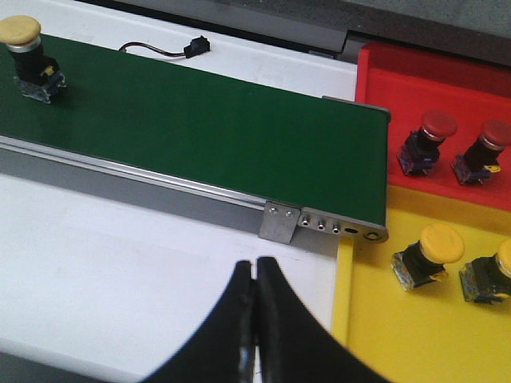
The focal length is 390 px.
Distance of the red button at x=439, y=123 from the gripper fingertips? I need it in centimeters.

37.3

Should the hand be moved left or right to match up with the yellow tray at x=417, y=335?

right

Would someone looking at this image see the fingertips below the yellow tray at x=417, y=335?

no

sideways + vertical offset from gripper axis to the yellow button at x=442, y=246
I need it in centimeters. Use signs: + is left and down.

[-15.6, 9.7]

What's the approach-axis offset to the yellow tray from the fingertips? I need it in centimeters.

19.4

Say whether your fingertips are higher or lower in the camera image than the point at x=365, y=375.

higher

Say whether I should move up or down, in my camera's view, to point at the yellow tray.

down

